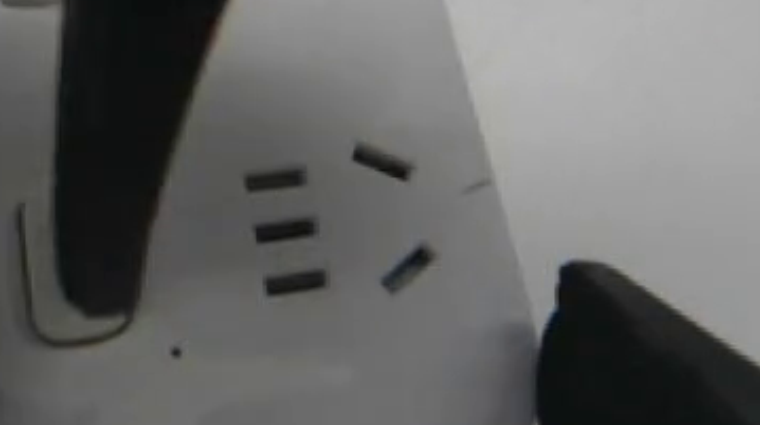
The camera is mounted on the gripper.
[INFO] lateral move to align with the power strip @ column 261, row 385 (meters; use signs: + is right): +0.001
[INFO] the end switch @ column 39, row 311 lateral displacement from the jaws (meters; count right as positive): -0.023
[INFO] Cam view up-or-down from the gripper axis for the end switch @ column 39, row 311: up
